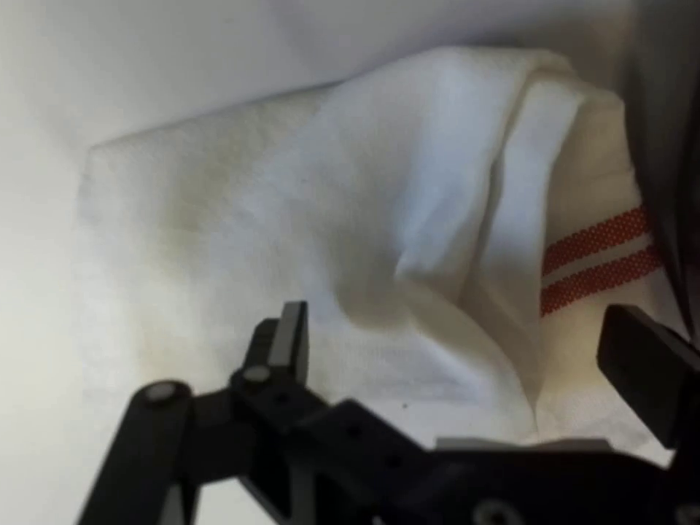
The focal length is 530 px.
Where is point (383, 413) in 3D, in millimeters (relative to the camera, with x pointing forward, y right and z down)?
(170, 11, 48)

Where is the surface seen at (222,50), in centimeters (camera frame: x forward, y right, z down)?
(17.6, -4.2, -7.0)

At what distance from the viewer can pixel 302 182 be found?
166 mm

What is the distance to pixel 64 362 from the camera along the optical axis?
199 millimetres

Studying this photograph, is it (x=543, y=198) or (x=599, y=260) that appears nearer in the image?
(x=543, y=198)

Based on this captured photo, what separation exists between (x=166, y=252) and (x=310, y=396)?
3.32 inches

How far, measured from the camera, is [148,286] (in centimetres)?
16.8

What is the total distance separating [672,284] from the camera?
0.186 m

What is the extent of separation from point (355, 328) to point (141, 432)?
3.31 inches

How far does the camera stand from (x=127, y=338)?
0.557 feet

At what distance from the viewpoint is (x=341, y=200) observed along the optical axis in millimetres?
165

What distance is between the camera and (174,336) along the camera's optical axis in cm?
16.8

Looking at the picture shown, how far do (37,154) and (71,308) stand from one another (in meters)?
0.055

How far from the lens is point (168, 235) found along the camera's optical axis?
0.170m

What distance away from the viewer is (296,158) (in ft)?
0.549

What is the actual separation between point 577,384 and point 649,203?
7.3 centimetres

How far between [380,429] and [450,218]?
0.254 feet

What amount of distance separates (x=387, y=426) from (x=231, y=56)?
0.136 metres

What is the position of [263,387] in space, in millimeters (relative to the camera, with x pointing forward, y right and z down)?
(111, -18, 26)

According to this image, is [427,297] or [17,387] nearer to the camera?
[427,297]

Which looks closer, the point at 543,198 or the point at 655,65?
the point at 543,198
